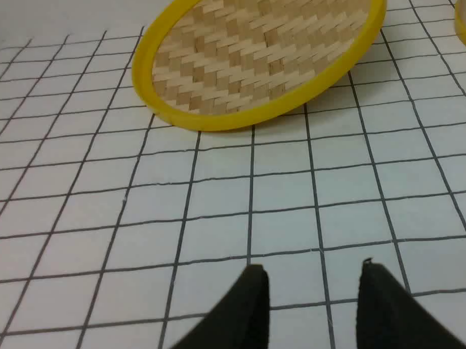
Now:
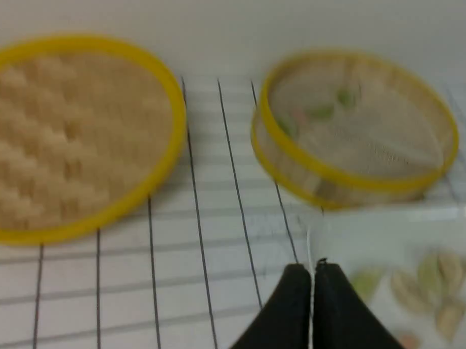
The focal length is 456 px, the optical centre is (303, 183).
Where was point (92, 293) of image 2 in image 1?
[306, 171]
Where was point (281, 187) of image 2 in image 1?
out of view
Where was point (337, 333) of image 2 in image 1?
on the gripper
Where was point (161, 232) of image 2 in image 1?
[373, 119]
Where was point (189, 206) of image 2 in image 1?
[400, 98]
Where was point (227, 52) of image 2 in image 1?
out of view
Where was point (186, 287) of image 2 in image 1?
[411, 163]
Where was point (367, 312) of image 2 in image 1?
on the gripper
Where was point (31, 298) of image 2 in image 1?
[245, 175]
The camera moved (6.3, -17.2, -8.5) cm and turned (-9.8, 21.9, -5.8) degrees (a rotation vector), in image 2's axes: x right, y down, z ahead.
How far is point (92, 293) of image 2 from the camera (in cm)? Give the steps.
Match in image 1: (306, 171)
Lens distortion: small
With the camera's turn undone = (306, 171) rotated by (9.8, -21.9, 5.8) degrees = (127, 78)
Parallax in y = 78 - 293 = -215 px
Pixels from centre = 78 - 183 = -105 px
Depth = (focal length · move down - pixels from centre · move ahead) / parallax = (456 · (-17.2) - (-105) · (-8.5)) / (-215) = (-7843.2 - 892.5) / (-215) = -8735.7 / (-215) = 40.6 cm
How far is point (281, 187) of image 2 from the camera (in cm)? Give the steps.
Match in image 1: out of view, so can't triangulate
Estimated depth ≈ 53.9 cm
